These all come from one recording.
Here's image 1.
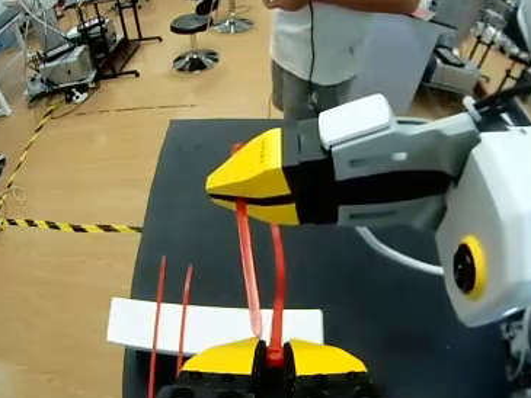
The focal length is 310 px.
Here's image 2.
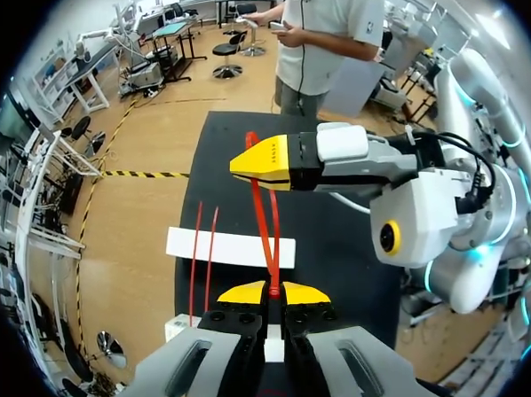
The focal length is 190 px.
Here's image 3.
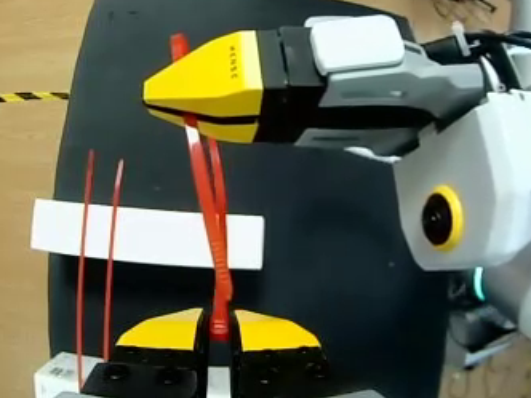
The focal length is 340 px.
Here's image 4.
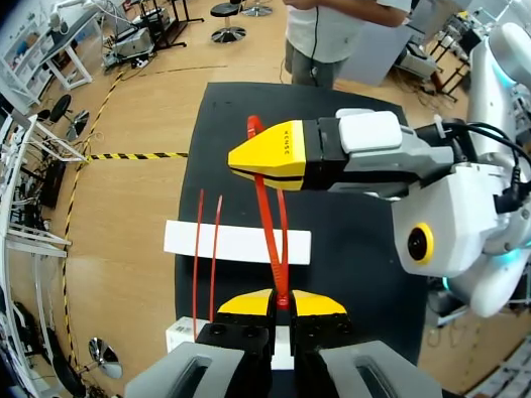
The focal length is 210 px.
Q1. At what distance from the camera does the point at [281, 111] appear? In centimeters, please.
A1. 58 cm

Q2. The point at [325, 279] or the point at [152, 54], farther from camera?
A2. the point at [152, 54]

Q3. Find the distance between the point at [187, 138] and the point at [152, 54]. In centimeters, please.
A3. 132 cm

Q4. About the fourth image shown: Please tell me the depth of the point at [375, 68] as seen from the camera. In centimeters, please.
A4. 142 cm

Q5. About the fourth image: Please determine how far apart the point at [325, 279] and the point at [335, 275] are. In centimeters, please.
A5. 3 cm

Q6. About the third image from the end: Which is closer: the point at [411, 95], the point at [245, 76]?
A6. the point at [245, 76]

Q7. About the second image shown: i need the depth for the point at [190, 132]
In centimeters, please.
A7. 154 cm

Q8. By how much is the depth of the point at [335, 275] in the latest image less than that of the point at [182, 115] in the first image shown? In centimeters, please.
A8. 139 cm

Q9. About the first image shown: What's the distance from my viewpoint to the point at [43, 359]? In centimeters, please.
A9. 100 cm

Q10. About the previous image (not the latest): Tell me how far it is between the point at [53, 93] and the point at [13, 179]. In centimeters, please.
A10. 41 cm

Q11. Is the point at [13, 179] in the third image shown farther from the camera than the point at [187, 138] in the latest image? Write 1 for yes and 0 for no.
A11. 0

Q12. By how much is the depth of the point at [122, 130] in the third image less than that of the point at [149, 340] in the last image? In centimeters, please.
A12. 57 cm

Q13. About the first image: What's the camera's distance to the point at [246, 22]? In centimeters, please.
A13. 262 cm

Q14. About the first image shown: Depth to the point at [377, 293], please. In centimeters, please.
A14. 49 cm

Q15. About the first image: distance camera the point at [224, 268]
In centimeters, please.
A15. 51 cm

